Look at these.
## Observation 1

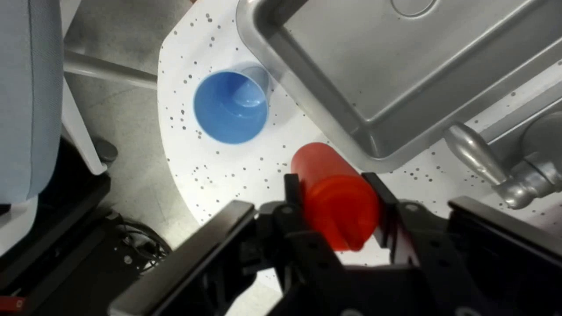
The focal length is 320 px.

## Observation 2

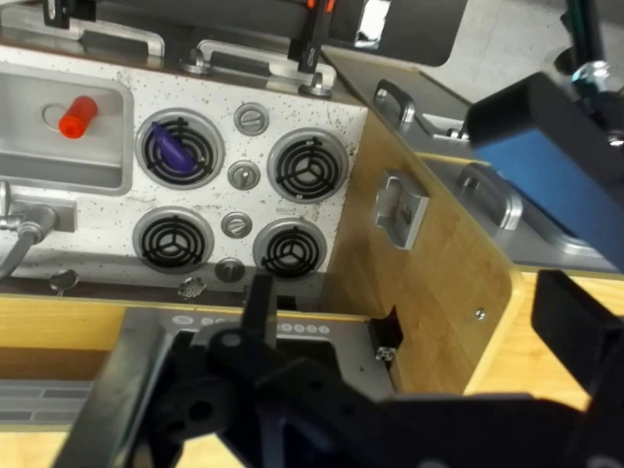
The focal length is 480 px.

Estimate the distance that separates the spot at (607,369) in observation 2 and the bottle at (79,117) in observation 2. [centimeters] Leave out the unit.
72.8
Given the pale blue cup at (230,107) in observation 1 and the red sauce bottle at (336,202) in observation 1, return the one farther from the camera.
pale blue cup
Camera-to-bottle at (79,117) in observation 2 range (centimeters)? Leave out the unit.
68.1
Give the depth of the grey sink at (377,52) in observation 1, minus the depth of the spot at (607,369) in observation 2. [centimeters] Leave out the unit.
18.2
